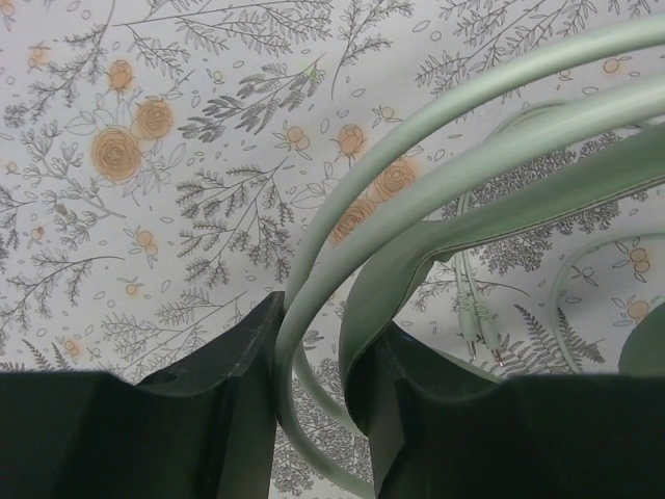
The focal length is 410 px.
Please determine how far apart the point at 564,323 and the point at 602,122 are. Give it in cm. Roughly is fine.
~25 cm
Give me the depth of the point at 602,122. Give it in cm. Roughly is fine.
~6 cm
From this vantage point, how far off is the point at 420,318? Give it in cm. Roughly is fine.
~29 cm
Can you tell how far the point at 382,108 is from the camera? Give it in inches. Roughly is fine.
~11 in
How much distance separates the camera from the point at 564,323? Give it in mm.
~275 mm
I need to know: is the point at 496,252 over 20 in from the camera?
no
